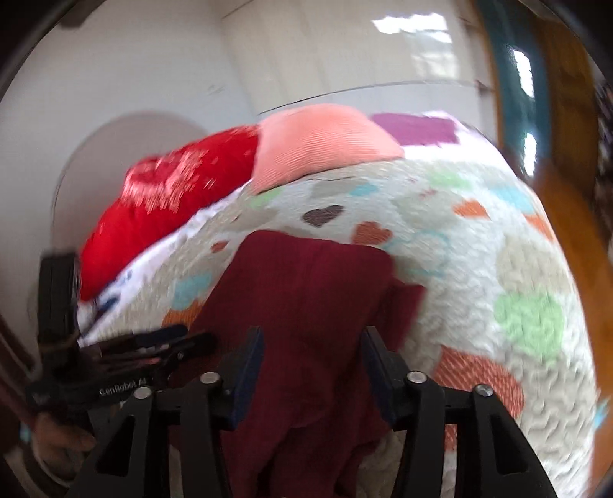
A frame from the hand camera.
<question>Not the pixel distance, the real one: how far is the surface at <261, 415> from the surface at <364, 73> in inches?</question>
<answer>Just about 84.4 inches.</answer>
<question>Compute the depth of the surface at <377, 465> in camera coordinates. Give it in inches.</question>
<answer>Somewhere near 4.9 inches.</answer>
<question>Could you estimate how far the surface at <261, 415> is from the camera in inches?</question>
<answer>Somewhere near 5.2 inches.</answer>
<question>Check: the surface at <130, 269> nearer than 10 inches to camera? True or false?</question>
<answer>False</answer>
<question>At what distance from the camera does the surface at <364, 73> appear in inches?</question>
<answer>Roughly 53.5 inches.</answer>
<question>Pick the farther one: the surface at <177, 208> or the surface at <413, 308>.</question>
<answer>The surface at <177, 208> lies farther out.</answer>
